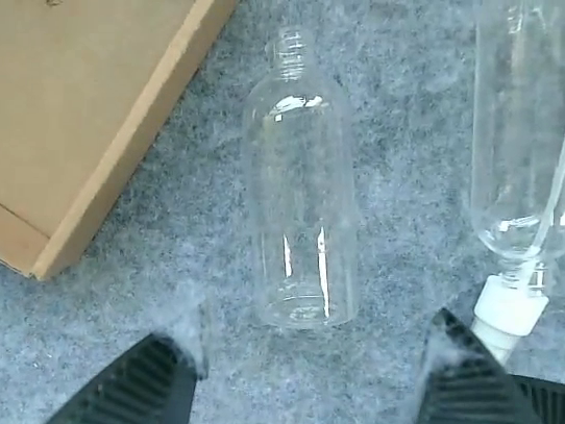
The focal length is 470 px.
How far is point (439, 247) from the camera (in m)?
0.204
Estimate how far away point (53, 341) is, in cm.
22.9
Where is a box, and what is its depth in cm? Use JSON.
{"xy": [129, 146], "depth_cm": 17.5}
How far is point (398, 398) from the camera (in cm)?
21.6
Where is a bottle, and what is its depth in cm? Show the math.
Location: (303, 208)
Edges: (288, 26), (311, 328)
Span in pixels = √((311 - 288)² + (328 - 26)²) = 303 px
Physical span ≈ 13.1 cm
Depth = focal length · physical span / span in pixels = 470 · 13.1 / 303 = 20.3 cm
